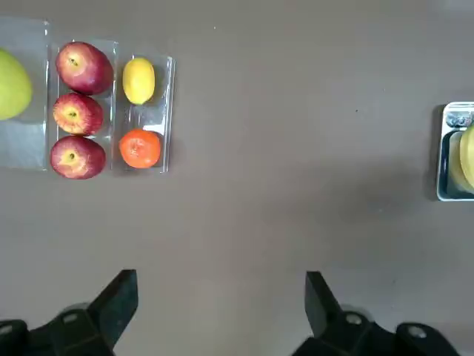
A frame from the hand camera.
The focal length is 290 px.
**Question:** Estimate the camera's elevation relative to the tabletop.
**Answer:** Approximately 0.616m

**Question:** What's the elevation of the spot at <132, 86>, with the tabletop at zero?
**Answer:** Approximately 0.076m

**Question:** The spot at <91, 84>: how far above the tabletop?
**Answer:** Approximately 0.124m

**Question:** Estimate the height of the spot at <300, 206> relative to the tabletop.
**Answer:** Approximately 0.000m

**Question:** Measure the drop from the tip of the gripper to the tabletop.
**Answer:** Approximately 0.468m

